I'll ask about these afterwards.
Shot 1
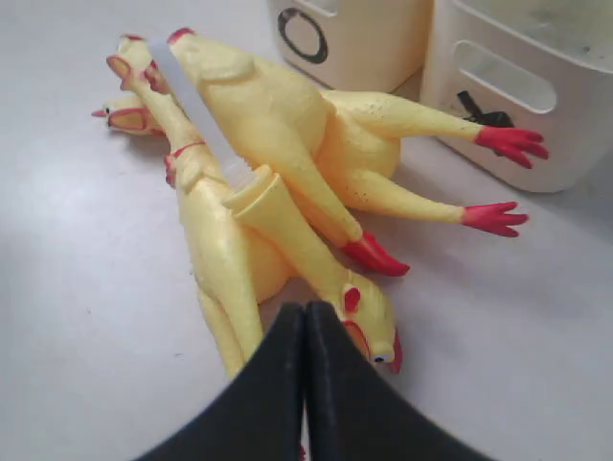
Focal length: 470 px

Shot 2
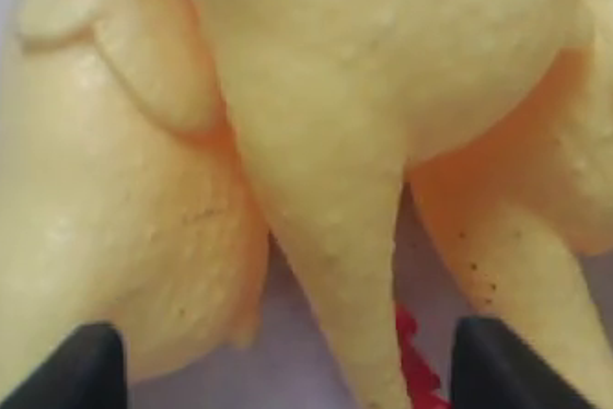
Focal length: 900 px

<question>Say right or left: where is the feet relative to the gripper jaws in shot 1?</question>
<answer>right</answer>
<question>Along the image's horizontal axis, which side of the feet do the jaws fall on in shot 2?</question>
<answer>left</answer>
